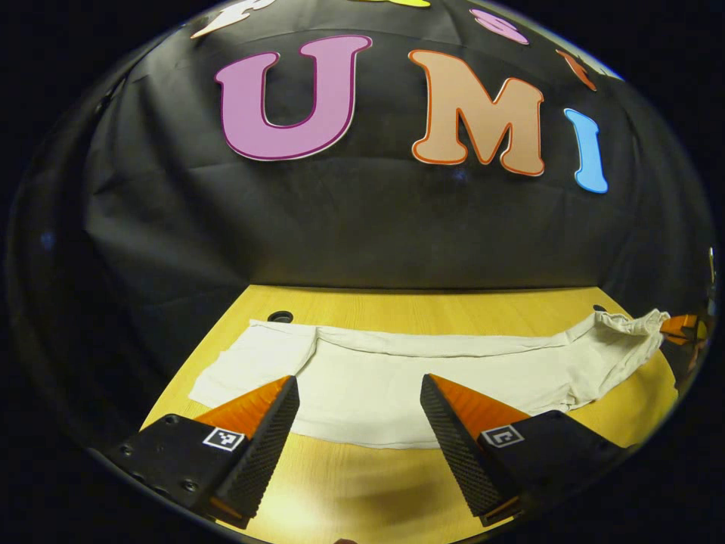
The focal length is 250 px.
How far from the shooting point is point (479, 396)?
0.354 ft

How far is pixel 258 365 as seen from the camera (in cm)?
36.0

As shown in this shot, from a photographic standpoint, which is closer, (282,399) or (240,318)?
(282,399)

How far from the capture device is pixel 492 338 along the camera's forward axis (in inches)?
16.14

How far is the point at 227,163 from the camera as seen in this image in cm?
39.7

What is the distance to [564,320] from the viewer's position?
1.409ft

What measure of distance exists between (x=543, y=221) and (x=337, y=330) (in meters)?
0.545

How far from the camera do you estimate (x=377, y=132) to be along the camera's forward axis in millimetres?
363

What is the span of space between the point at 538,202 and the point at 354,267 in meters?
0.473

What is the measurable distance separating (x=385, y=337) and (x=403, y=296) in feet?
0.573

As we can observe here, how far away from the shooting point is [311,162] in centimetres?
40.3

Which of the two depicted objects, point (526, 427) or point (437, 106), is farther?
point (437, 106)

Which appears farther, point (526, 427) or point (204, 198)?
point (204, 198)

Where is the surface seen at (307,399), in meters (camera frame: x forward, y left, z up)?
(0.304, 0.081, -0.212)

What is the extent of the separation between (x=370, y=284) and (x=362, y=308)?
2.96 inches

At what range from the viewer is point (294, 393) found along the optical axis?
0.437 feet

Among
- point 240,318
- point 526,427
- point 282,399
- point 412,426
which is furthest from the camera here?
point 240,318

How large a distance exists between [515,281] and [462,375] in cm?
36.1

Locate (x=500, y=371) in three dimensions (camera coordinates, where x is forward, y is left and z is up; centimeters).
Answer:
(33.2, -23.8, -19.2)

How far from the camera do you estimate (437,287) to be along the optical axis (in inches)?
22.59

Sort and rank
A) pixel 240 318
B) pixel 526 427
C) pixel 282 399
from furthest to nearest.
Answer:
pixel 240 318
pixel 282 399
pixel 526 427

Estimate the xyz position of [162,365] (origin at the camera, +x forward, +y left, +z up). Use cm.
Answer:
(53.4, 66.2, -34.8)

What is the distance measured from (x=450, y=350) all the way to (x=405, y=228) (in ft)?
0.933
